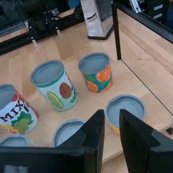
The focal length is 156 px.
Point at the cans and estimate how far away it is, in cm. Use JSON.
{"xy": [54, 86], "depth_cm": 26.8}
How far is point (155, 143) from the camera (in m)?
0.061
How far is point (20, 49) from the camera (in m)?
0.628
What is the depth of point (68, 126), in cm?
26.0
